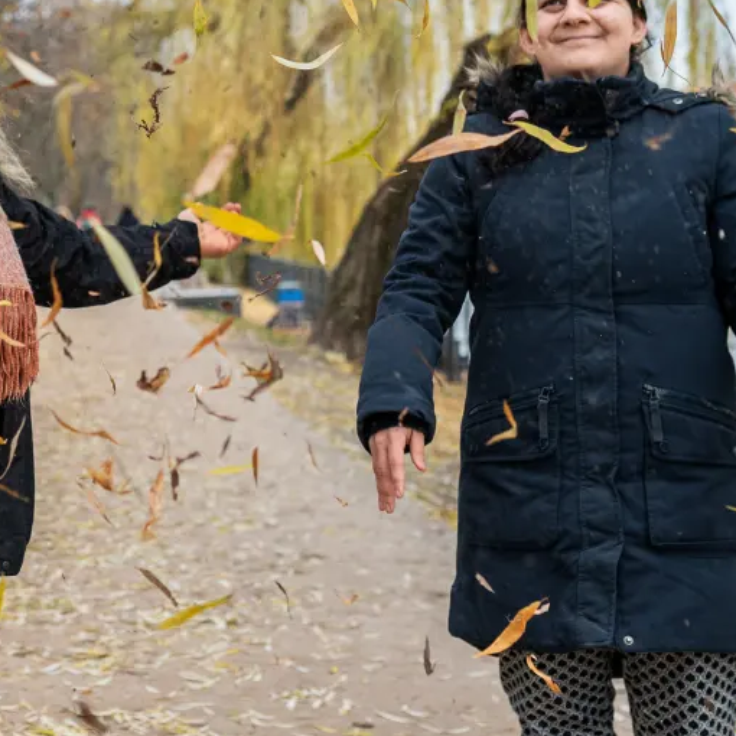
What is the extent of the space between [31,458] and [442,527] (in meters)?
4.86

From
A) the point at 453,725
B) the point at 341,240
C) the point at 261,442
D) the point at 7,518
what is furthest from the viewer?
the point at 341,240

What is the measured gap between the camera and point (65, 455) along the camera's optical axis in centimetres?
925

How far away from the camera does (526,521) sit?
2244 mm

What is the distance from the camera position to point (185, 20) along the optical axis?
11327 mm

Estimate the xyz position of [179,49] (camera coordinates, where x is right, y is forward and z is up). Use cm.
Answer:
(-177, 1208, 300)

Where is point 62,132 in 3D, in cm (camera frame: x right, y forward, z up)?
(-54, 227, 42)

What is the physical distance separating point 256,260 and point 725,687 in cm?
2163

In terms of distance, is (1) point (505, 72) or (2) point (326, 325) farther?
(2) point (326, 325)

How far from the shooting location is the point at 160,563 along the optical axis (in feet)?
20.6

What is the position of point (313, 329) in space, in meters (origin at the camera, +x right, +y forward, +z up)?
(-0.59, 14.23, 0.42)

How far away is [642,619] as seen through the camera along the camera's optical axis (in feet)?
7.12

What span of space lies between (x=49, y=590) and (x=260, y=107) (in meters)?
6.15

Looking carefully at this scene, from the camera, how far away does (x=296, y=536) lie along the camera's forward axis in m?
6.81

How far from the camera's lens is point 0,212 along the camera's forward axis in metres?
2.26

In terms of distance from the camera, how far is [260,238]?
2055mm

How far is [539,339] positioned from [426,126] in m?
7.21

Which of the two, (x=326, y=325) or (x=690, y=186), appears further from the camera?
(x=326, y=325)

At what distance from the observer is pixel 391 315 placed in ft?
7.65

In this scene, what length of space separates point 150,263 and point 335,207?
375 inches

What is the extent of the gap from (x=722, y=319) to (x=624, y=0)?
0.60 metres

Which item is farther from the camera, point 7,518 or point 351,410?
point 351,410

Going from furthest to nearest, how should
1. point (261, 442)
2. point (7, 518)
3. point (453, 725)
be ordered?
point (261, 442)
point (453, 725)
point (7, 518)
